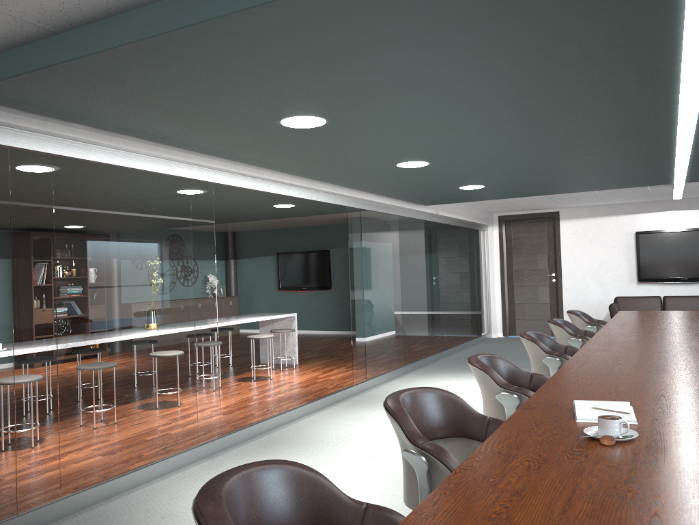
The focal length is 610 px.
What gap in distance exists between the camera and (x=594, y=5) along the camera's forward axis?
6.35 ft

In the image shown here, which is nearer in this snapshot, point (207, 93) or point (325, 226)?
point (207, 93)

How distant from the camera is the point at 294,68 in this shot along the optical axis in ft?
7.96

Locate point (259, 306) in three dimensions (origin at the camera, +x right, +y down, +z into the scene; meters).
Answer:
(-1.97, 0.96, 13.16)

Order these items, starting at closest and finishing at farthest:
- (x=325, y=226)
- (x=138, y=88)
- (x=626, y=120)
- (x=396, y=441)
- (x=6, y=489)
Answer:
(x=138, y=88)
(x=6, y=489)
(x=626, y=120)
(x=396, y=441)
(x=325, y=226)

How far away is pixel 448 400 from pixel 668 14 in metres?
1.54

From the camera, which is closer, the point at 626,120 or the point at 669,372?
the point at 669,372

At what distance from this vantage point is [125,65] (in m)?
2.33

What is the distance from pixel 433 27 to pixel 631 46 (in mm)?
833

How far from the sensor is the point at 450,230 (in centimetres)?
890

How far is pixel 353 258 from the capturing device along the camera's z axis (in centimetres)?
616

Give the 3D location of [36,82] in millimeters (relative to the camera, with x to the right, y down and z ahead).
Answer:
(-1288, -740, 2491)

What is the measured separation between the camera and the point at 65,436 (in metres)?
3.16

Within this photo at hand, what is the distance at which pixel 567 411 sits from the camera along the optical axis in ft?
6.77

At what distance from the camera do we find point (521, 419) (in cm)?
198

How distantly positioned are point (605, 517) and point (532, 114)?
252 cm

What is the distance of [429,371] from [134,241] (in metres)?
4.53

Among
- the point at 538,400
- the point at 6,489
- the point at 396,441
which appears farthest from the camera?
the point at 396,441

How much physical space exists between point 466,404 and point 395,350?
15.5 feet

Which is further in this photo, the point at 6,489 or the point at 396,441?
the point at 396,441

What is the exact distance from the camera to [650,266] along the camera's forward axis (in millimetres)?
9516

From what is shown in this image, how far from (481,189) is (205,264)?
10.7ft

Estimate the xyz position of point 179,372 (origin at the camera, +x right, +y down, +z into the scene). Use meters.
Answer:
(-1.10, 0.71, 3.91)
